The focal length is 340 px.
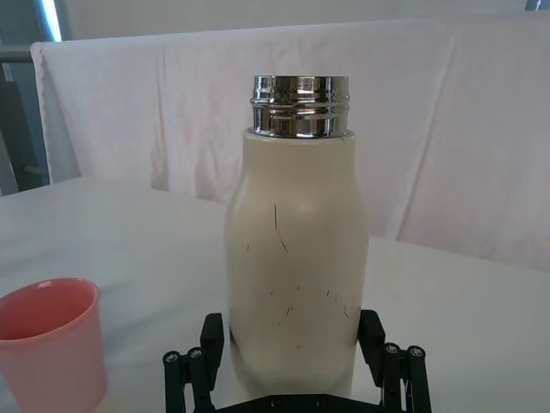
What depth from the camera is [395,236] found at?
1.826 feet

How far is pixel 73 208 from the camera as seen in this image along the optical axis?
637 mm

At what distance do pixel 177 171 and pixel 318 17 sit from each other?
0.472m

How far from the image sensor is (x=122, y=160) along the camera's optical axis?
2.758ft

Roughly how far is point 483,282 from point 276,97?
39.9cm

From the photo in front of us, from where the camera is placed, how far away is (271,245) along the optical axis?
0.129 m

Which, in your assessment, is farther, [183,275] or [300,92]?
[183,275]

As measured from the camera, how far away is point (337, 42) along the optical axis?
0.521 meters

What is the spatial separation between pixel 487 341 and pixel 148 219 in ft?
1.669

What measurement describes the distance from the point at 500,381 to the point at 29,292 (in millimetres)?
364

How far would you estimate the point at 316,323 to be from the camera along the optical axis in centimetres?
14.0

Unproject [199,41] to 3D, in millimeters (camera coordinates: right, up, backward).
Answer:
(-140, 309, -640)

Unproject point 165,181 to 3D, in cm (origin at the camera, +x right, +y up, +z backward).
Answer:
(-25.4, 5.7, -79.3)

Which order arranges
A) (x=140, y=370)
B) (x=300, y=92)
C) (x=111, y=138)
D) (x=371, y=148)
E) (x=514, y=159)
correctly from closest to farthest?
(x=300, y=92)
(x=140, y=370)
(x=514, y=159)
(x=371, y=148)
(x=111, y=138)

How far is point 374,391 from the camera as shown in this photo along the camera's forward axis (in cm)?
25.7

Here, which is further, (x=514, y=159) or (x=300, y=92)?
(x=514, y=159)

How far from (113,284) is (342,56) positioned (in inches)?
17.72

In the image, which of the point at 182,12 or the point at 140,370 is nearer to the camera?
the point at 140,370

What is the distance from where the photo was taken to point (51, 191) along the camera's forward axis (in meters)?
0.733

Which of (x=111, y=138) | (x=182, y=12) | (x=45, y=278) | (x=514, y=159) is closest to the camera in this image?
(x=45, y=278)

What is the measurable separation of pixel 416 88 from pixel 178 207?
44.6 cm

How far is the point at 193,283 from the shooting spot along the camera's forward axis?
0.402 metres

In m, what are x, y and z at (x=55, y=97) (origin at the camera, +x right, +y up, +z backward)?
(-0.562, 0.279, -0.878)
